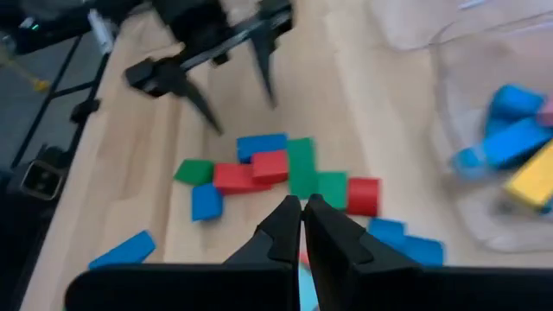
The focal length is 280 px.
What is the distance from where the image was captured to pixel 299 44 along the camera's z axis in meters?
0.422

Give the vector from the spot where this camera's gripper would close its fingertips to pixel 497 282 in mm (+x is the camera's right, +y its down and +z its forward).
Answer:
(18, -2, -74)

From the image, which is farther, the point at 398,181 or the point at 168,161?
the point at 168,161

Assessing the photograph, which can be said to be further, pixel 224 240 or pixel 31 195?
pixel 31 195

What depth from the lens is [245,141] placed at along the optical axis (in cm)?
33.0

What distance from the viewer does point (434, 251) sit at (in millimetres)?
224

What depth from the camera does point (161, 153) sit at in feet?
1.271

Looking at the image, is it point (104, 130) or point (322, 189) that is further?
point (104, 130)

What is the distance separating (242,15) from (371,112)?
322 mm

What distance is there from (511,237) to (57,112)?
244.3 cm

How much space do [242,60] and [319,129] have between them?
0.620 ft

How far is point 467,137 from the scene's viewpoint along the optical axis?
28.3 centimetres

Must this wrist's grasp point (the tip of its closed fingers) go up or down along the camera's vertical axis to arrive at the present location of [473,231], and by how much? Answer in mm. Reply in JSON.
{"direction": "down", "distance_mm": 45}

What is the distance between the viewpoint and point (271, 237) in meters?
0.070

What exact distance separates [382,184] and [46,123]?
2350mm

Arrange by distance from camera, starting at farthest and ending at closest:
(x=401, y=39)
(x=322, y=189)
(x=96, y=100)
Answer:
1. (x=96, y=100)
2. (x=401, y=39)
3. (x=322, y=189)

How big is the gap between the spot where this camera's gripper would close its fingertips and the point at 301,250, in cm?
15.3

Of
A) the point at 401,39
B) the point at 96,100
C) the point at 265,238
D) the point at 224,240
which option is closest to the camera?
the point at 265,238

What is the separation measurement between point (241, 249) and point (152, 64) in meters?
0.259

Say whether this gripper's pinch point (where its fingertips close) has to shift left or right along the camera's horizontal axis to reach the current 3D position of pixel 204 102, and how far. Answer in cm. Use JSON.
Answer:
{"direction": "left", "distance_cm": 8.5}

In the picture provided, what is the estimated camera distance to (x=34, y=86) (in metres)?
2.224

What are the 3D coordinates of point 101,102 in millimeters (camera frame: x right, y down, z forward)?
(-309, -96, 490)

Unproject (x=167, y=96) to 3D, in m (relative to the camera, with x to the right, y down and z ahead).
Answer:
(-0.176, -0.097, 0.446)

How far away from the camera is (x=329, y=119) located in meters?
0.340

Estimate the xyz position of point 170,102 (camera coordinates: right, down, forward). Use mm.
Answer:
(-166, -85, 437)

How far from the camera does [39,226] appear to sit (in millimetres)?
382

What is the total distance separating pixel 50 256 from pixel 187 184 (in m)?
0.198
